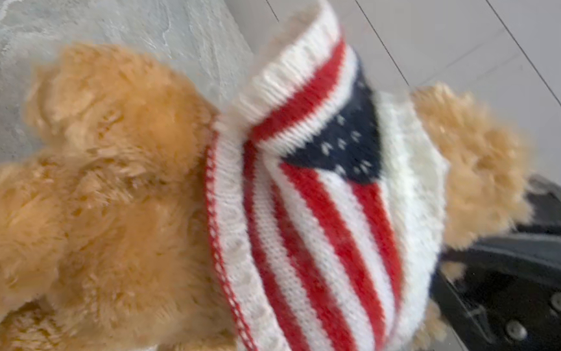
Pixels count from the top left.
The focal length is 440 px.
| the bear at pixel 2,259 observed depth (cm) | 11 |
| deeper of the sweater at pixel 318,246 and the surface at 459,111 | surface at 459,111 |
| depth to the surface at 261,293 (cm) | 12 |
